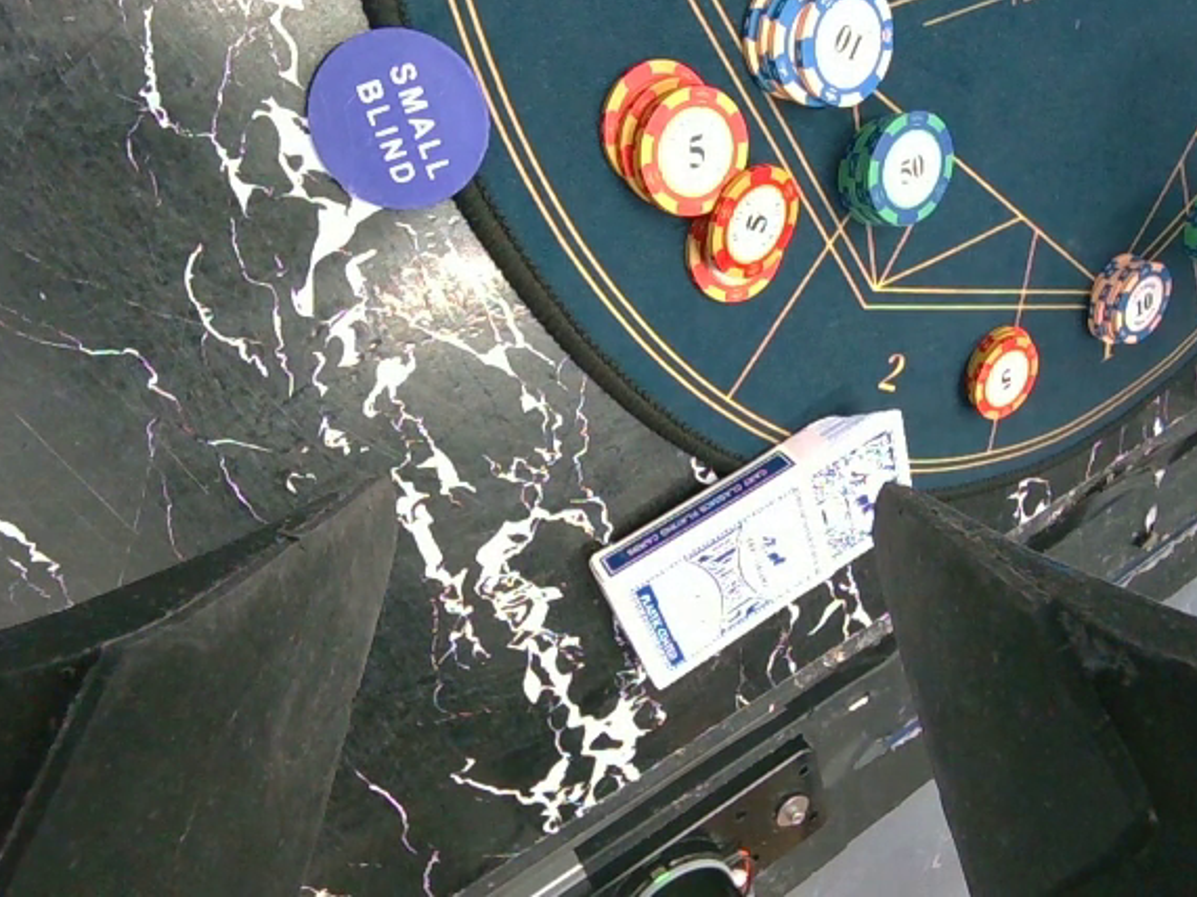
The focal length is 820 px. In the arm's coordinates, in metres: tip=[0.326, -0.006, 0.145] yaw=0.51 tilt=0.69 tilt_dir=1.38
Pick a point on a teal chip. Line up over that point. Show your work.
Teal chip: at (900, 166)
Where the gripper would land: (439, 325)
Error right in the image ≈ 0.161 m
Error up in the image ≈ 0.045 m
Image right, in the arm's axes = (cos(yaw), sin(yaw)) = (cos(0.51), sin(0.51)) = (0.873, 0.488)
Image up, in the arm's axes = (-sin(yaw), cos(yaw)) = (-0.488, 0.873)
Move = error right · image right + error up · image up = 0.161 · (0.873, 0.488) + 0.045 · (-0.488, 0.873) = (0.119, 0.118) m
New position = tip + move = (0.326, -0.006) + (0.119, 0.118) = (0.445, 0.112) m
Distance to move = √(0.119² + 0.118²) = 0.168 m
Already lined up (within 0.02 m)? 0.168 ≥ 0.02, so no
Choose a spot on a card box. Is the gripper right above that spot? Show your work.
Card box: at (753, 539)
Where the gripper would land: (439, 325)
Error right in the image ≈ 0.111 m
Error up in the image ≈ -0.094 m
Image right, in the arm's axes = (cos(yaw), sin(yaw)) = (cos(0.51), sin(0.51)) = (0.873, 0.488)
Image up, in the arm's axes = (-sin(yaw), cos(yaw)) = (-0.488, 0.873)
Move = error right · image right + error up · image up = 0.111 · (0.873, 0.488) + (-0.094) · (-0.488, 0.873) = (0.143, -0.028) m
New position = tip + move = (0.326, -0.006) + (0.143, -0.028) = (0.469, -0.034) m
Distance to move = √(0.143² + (-0.028)²) = 0.146 m
Lined up (within 0.02 m)? 0.146 ≥ 0.02, so no
